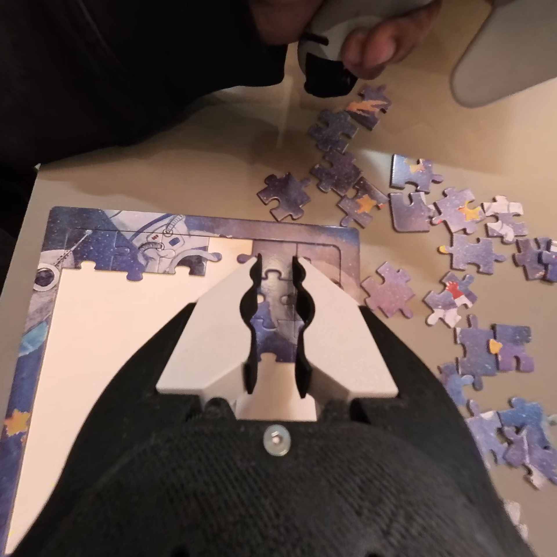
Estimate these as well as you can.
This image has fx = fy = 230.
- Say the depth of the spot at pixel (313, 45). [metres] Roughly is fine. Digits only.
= 0.13
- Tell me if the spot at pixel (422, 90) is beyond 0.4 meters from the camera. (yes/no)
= no
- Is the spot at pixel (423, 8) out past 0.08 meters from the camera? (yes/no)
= yes
